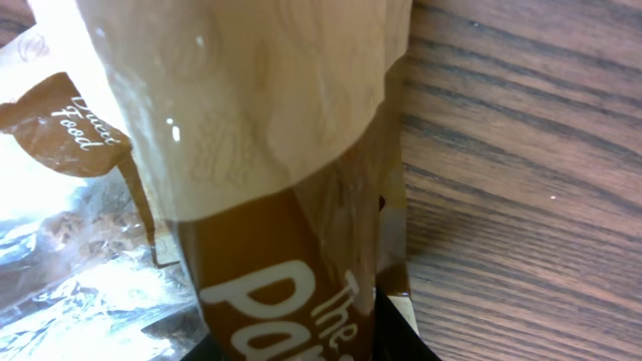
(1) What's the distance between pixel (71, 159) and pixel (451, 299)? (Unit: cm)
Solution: 11.2
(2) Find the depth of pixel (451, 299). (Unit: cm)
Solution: 9.7
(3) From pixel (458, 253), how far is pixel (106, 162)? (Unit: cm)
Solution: 9.5
